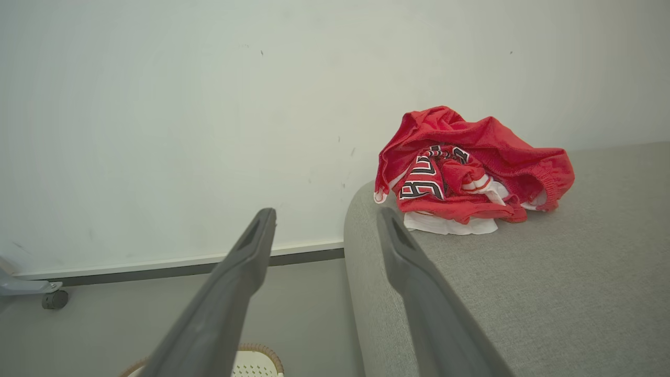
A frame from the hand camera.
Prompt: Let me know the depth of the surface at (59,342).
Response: 64.1 cm.

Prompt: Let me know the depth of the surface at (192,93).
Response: 57.4 cm.

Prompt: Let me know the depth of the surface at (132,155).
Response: 63.2 cm.

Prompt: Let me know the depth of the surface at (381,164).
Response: 38.1 cm.

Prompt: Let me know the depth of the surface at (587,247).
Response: 27.0 cm.

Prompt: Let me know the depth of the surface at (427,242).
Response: 33.7 cm.

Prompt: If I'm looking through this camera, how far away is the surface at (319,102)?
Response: Roughly 59.6 cm.

